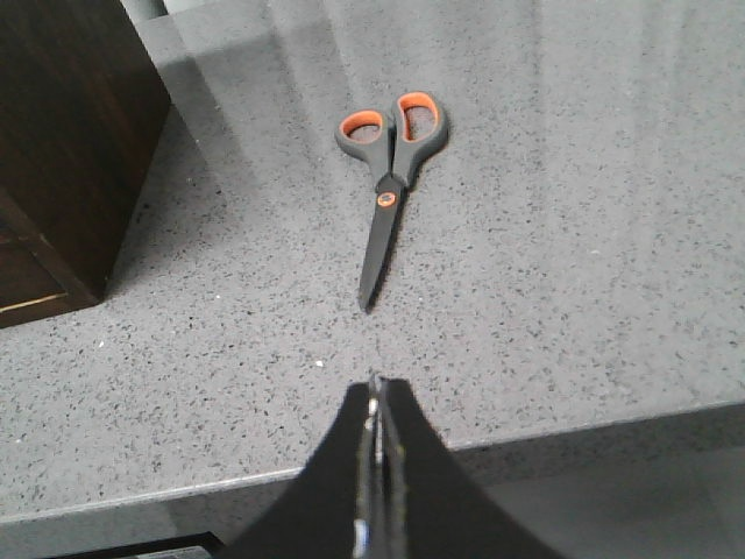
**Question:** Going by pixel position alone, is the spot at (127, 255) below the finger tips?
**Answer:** No.

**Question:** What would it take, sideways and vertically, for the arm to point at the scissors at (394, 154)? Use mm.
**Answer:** 15 mm right, then 9 mm up.

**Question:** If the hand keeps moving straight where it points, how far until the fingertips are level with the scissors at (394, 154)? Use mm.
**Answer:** About 277 mm.

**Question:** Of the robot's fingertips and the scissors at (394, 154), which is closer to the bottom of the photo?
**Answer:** The robot's fingertips.

